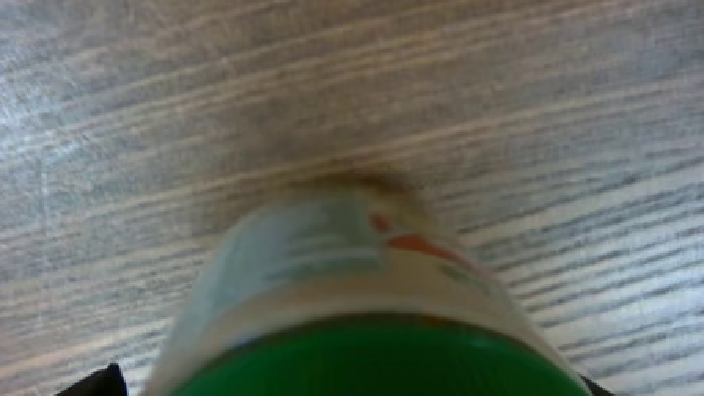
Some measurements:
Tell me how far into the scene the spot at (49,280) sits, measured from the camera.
~12.2cm.
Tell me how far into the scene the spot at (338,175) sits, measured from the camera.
~11.7cm.
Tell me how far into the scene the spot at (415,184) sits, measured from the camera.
~11.8cm.
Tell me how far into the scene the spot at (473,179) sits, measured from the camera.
~11.8cm.
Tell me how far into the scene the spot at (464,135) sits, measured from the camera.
~11.5cm.
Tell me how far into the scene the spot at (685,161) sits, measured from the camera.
~11.8cm.
